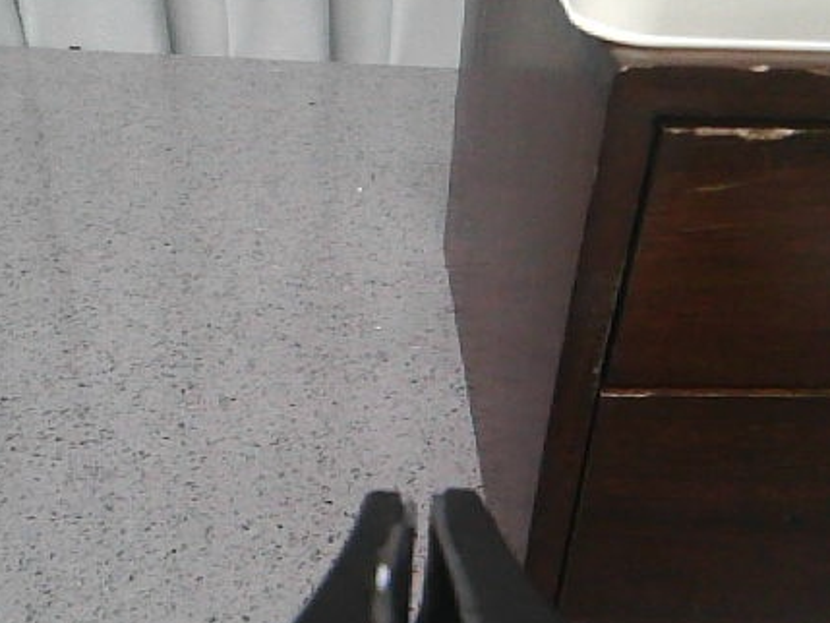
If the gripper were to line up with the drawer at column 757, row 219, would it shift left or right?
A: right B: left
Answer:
A
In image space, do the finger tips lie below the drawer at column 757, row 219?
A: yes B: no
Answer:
A
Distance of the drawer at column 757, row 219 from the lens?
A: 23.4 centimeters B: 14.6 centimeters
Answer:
A
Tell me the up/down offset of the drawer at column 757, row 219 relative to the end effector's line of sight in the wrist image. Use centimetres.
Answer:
up: 0.5 centimeters
